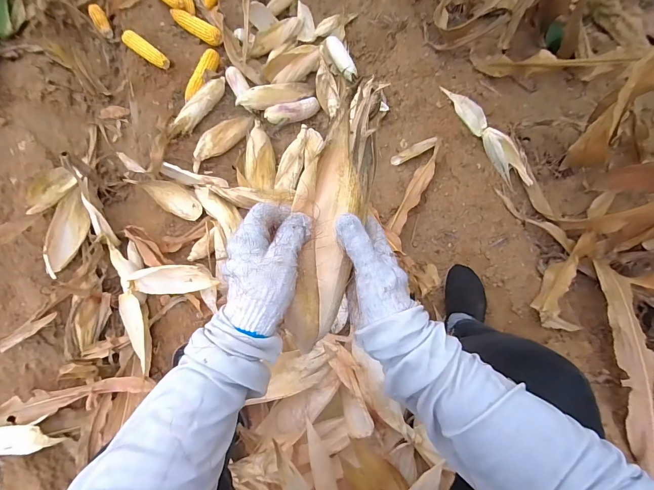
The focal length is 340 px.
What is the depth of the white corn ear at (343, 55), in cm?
111.8
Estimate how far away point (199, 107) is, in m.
1.02
